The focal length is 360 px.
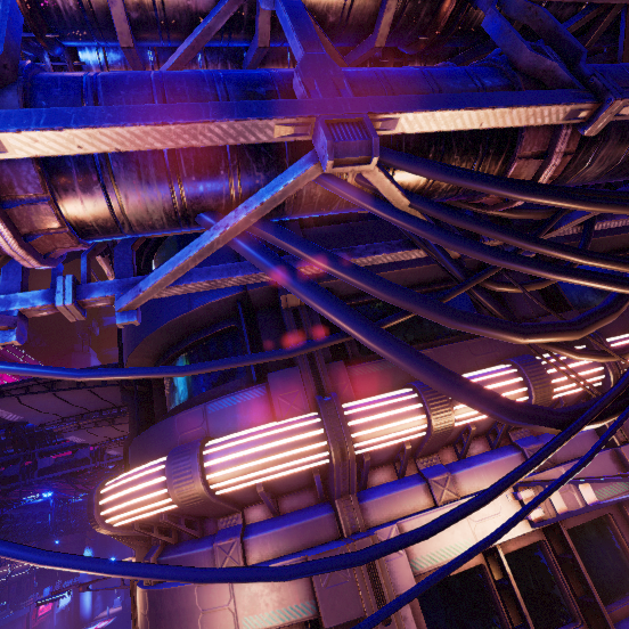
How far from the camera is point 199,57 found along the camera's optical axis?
5.16 meters

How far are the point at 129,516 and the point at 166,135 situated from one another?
5676mm

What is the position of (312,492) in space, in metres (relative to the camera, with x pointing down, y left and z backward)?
(2.76, 0.04, -5.70)

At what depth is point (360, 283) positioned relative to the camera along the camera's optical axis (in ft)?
11.4

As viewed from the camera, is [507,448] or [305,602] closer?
[305,602]

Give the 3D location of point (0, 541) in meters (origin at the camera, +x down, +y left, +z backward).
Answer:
(1.23, 1.70, -1.93)

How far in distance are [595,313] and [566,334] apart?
449 millimetres

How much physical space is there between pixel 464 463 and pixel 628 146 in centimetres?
493

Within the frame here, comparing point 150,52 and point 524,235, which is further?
point 150,52

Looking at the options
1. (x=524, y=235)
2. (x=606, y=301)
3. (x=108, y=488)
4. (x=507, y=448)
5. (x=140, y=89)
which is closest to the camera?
(x=140, y=89)

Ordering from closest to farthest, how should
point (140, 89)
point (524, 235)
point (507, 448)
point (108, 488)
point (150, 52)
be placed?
point (140, 89) < point (524, 235) < point (150, 52) < point (108, 488) < point (507, 448)

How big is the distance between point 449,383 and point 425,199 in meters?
1.65

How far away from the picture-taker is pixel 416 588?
6.94ft

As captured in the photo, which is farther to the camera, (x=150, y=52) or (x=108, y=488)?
(x=108, y=488)

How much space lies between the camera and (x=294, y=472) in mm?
5159

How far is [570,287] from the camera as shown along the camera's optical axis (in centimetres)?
883

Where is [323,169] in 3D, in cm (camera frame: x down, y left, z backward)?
(-103, -6, -257)

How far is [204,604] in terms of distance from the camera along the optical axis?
491 centimetres

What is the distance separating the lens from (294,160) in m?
3.11

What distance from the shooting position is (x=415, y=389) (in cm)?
570

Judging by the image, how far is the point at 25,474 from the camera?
27.8m

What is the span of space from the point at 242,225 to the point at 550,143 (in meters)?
3.21

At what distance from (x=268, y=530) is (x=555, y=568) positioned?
4.59 metres
